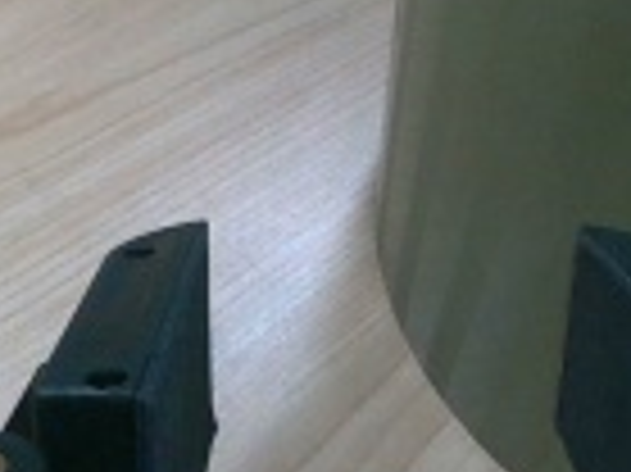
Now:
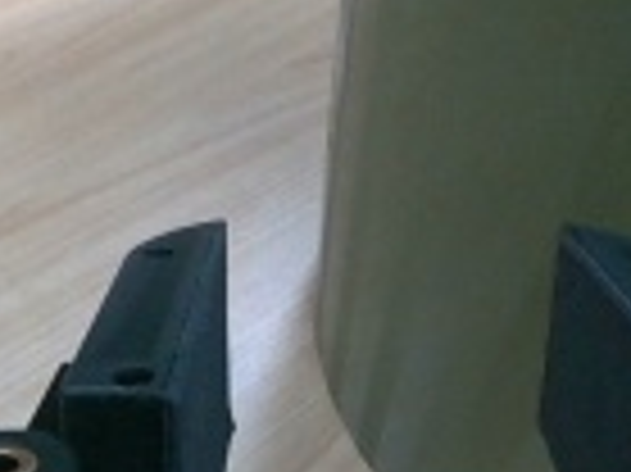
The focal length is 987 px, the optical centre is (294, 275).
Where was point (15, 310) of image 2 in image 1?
[37, 217]
